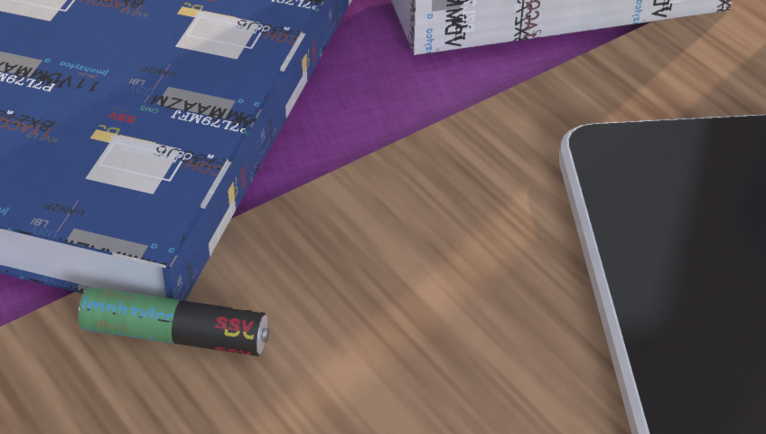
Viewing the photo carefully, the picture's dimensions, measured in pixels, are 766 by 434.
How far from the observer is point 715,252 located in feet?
1.15

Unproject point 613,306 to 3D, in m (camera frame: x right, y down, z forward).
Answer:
(0.055, 0.022, 0.336)

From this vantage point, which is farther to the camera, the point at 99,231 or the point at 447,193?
the point at 447,193

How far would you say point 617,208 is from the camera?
0.36m

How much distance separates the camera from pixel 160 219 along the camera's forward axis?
1.120 ft

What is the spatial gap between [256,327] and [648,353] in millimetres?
92

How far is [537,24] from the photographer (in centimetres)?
42.1

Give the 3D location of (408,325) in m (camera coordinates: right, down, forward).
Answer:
(0.006, 0.026, 0.342)

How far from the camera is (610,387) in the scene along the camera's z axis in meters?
0.33

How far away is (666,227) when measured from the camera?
35.5cm

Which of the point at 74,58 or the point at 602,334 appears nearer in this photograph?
the point at 602,334

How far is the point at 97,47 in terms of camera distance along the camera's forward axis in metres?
0.39

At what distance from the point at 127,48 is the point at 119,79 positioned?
0.01m

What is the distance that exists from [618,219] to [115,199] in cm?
12.7

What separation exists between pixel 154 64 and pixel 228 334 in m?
0.09

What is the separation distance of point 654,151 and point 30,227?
0.16 meters

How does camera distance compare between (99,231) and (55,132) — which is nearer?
(99,231)

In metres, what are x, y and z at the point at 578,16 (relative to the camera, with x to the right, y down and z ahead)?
(0.059, -0.060, 0.422)

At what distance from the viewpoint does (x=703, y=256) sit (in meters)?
0.35

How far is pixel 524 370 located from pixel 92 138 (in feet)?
0.41

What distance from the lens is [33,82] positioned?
0.38 metres
